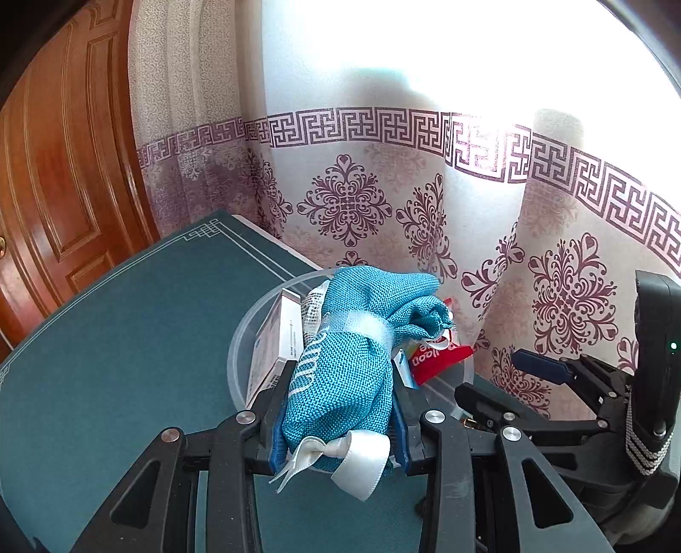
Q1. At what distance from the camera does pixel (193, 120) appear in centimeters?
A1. 36.0 cm.

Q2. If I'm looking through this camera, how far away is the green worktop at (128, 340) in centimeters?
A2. 26.4 cm.

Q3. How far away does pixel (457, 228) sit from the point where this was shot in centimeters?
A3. 20.7 cm.

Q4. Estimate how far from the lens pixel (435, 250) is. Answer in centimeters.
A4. 26.1 cm.

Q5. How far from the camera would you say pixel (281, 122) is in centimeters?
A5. 28.1 cm.

